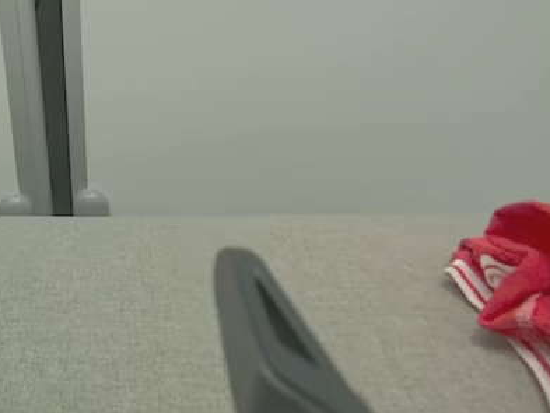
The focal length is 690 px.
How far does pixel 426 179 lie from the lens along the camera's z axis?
79.1cm

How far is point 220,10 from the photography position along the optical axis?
68.7cm

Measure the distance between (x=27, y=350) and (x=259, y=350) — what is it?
22.0cm

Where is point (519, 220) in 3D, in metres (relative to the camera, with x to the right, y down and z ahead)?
(0.106, 0.008, 0.344)

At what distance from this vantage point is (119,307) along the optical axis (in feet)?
1.04

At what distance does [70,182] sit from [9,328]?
1.595 ft

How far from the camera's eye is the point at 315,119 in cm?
74.7

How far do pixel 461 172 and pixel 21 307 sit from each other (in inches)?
22.81

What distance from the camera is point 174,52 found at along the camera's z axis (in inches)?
27.48

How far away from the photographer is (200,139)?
738 mm

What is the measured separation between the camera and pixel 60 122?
72.9 cm

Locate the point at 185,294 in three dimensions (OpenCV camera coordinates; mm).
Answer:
(-44, 43, 338)

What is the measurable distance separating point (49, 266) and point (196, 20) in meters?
0.40

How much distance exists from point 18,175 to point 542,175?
0.55 m

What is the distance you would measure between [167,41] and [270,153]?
160mm

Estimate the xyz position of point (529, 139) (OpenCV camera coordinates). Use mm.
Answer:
(248, -65, 786)

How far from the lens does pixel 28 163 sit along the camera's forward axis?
0.72 meters

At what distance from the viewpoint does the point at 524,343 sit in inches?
12.65
